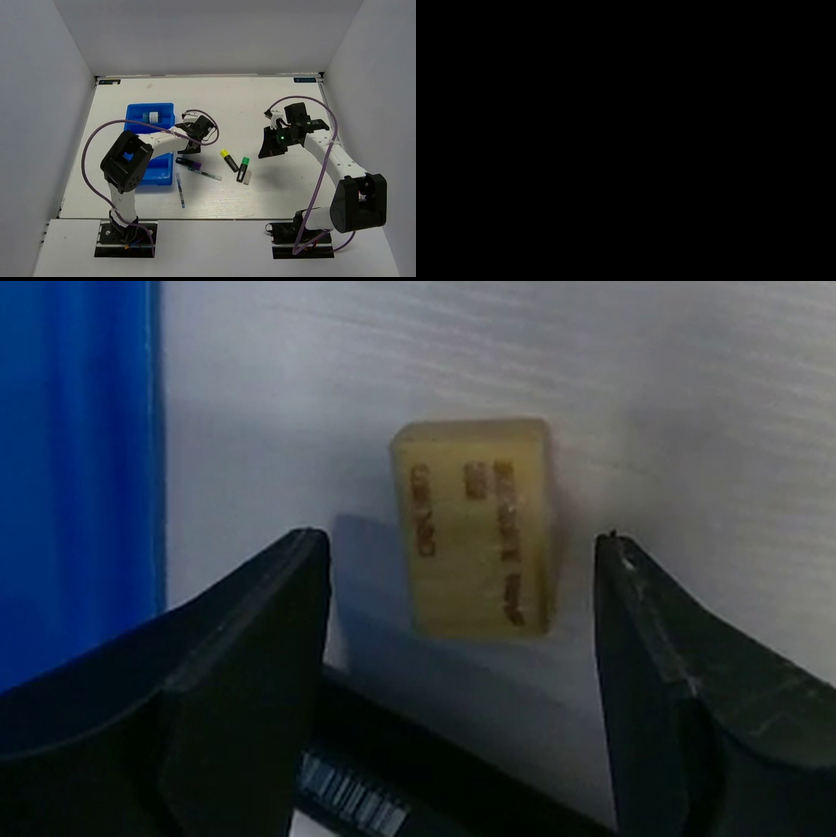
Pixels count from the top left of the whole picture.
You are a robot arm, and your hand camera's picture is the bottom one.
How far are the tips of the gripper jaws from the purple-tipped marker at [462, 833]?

4.9 cm.

